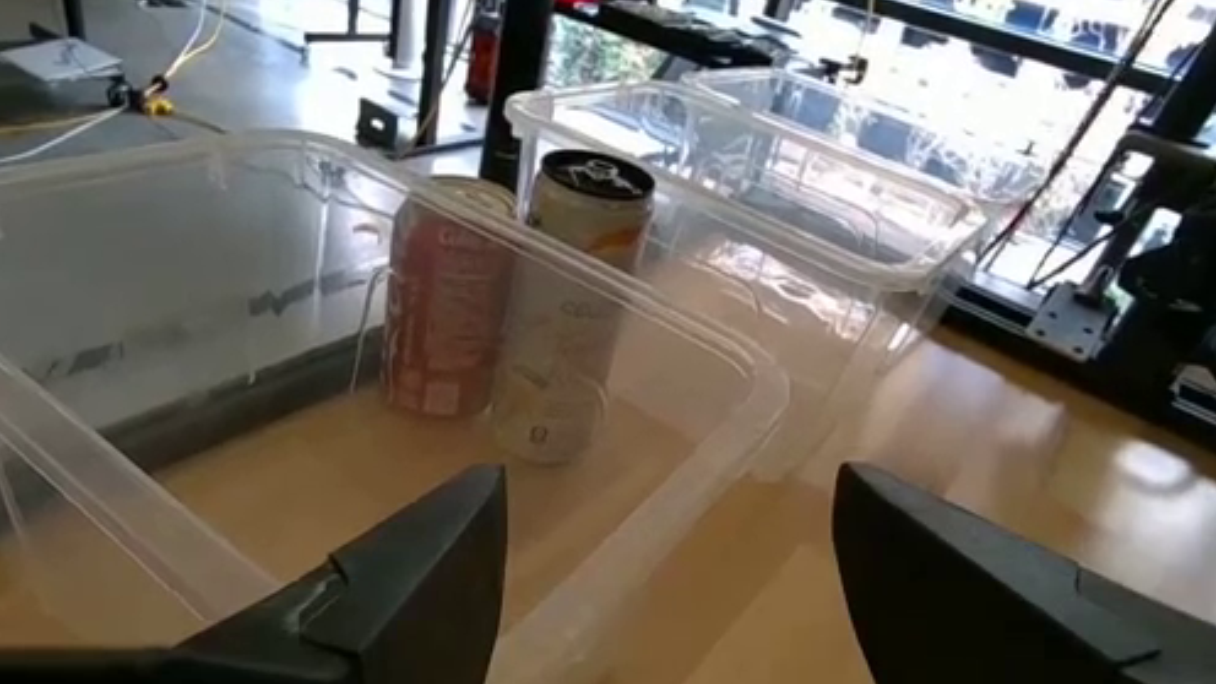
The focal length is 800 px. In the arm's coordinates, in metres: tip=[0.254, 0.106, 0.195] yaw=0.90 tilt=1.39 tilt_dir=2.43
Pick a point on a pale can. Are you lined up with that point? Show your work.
Pale can: at (570, 310)
Spot straight below the gripper: below the image
Error right in the image: about 0.002 m
Error up in the image: about 0.213 m
Image right, in the arm's axes = (cos(yaw), sin(yaw)) = (cos(0.90), sin(0.90)) = (0.622, 0.783)
Image up, in the arm's axes = (-sin(yaw), cos(yaw)) = (-0.783, 0.622)
Move = error right * image right + error up * image up = 0.002 * (0.622, 0.783) + 0.213 * (-0.783, 0.622) = (-0.166, 0.134) m
Goal = tip + move = (0.254, 0.106) + (-0.166, 0.134) = (0.088, 0.240) m
Length of the move = sqrt((-0.166)^2 + 0.134^2) = 0.213 m
Lined up (within 0.02 m)? 0.213 >= 0.02, so no
